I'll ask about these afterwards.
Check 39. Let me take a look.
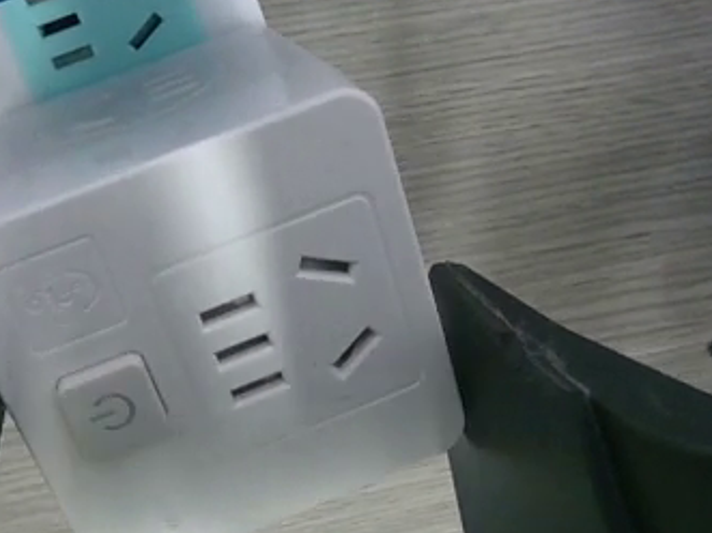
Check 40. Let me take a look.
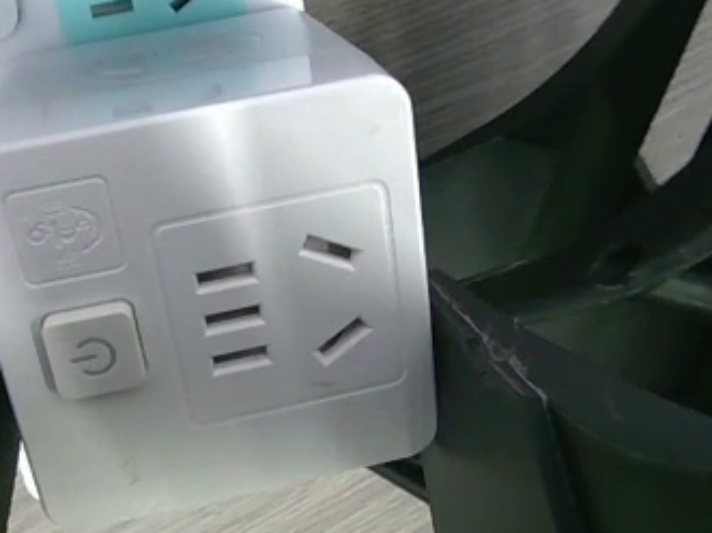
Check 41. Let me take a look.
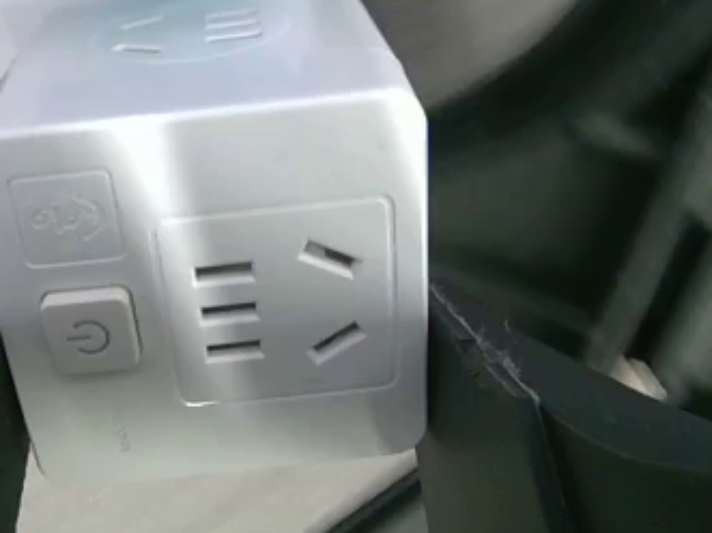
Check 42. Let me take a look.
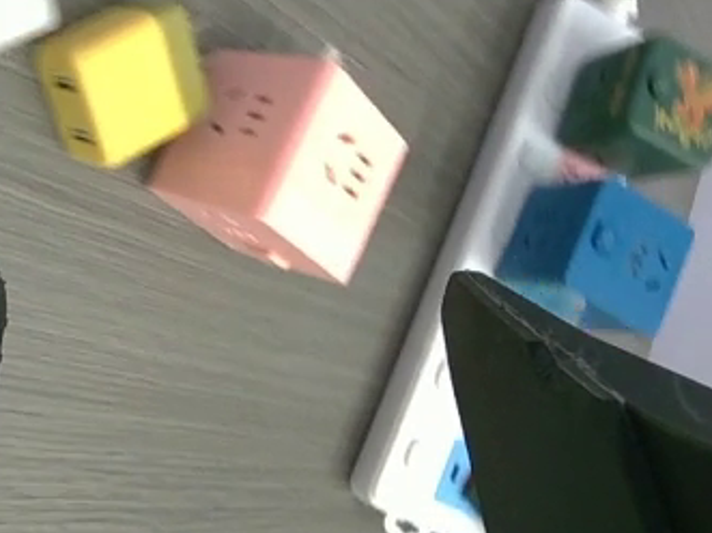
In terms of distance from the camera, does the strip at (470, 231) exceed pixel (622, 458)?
Yes

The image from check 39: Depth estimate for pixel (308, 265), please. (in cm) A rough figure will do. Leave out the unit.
11

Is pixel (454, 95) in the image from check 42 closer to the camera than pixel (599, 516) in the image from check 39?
No

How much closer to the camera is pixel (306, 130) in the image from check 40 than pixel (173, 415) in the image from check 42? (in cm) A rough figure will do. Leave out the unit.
23

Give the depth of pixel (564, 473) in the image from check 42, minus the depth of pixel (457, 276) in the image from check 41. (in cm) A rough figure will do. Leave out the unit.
-9

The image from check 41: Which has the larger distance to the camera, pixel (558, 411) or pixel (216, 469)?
pixel (216, 469)

